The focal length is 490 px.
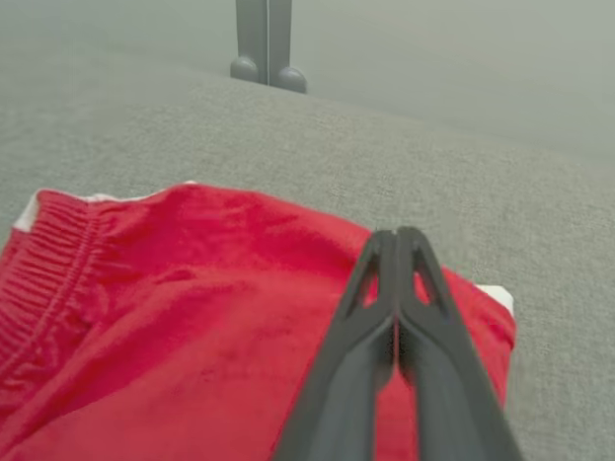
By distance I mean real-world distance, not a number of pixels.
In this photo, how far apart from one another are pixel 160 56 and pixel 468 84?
1.433ft

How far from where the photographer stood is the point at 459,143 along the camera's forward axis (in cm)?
33.4

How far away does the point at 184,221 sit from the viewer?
7.24 inches

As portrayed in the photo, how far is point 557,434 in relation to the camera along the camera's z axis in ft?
0.563

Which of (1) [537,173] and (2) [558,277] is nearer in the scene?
(2) [558,277]

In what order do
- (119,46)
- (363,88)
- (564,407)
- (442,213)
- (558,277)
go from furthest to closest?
(119,46), (363,88), (442,213), (558,277), (564,407)

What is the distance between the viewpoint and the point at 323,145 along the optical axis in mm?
302

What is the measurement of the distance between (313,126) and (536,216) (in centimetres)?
15.4

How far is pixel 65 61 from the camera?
355 mm

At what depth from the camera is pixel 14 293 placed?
0.156 metres

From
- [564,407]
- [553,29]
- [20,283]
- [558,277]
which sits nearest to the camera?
[20,283]

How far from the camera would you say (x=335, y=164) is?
28.5 cm

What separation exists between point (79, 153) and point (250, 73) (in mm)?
452

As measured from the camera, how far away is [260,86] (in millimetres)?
370

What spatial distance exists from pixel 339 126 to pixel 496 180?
0.361 ft

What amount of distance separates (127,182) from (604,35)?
0.538 meters

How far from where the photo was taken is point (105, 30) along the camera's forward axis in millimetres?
720

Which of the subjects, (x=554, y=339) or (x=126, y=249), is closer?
(x=126, y=249)

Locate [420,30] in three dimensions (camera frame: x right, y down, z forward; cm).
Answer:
(13.8, -24.7, 57.7)

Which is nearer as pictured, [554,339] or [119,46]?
[554,339]

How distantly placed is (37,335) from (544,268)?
212mm

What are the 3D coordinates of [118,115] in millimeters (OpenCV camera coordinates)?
(-112, -69, 305)

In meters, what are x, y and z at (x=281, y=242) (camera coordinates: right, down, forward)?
(-0.009, 0.004, 0.182)
